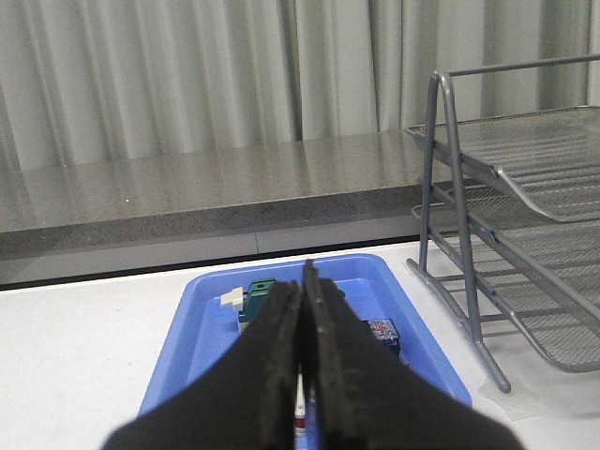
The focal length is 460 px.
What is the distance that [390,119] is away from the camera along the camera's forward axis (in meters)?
1.337

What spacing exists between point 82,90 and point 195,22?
0.365 m

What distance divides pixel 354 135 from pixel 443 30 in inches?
14.86

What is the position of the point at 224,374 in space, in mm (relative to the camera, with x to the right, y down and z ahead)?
(-12, 27, 73)

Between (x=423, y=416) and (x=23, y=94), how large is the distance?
57.37 inches

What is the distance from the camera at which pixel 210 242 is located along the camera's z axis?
2.444 feet

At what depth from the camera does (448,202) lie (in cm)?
49.9

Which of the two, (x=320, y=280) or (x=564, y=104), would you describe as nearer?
(x=320, y=280)

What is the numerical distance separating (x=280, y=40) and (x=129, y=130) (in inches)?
19.48

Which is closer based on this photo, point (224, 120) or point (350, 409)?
point (350, 409)

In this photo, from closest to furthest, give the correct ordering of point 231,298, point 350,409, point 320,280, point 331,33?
point 350,409
point 320,280
point 231,298
point 331,33

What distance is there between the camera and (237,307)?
526mm

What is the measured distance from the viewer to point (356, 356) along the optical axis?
7.7cm

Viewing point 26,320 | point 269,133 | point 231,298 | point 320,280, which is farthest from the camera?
point 269,133

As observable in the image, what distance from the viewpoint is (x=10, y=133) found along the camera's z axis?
1.295 metres

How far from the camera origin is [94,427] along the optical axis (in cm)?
42.0

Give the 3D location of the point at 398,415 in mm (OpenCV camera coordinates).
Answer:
(13, 28, 62)

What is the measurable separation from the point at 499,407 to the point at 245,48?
3.705 ft

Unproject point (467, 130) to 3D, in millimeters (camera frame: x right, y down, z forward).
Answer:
(233, -103, 648)

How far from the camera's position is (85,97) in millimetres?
1287

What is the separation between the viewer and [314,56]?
129.0 centimetres

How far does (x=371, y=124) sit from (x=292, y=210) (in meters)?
0.689

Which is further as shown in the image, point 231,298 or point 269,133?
point 269,133
